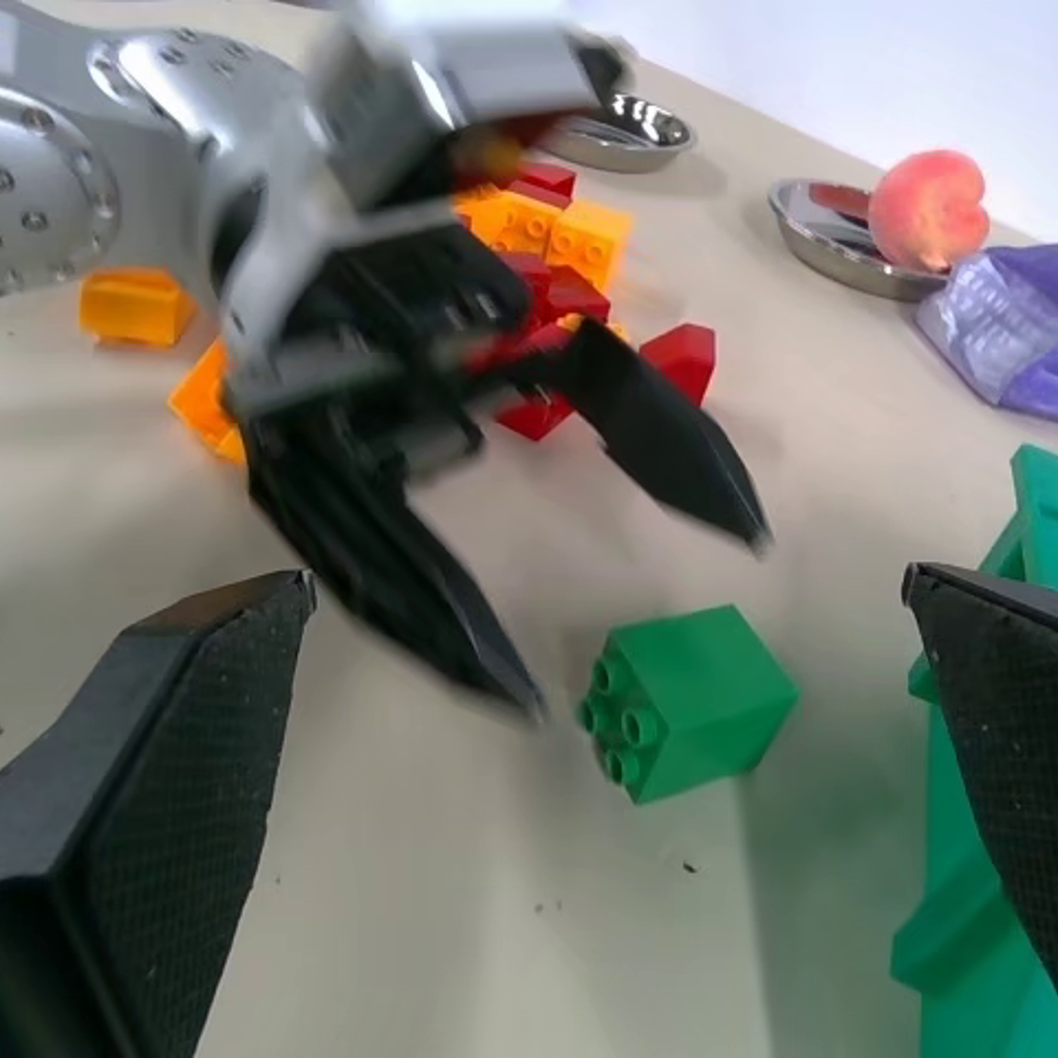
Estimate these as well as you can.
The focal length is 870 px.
Planning a pinch grasp on the block at (686,702): how wide is it? Answer in metres. No need to be exact. -> 0.05 m
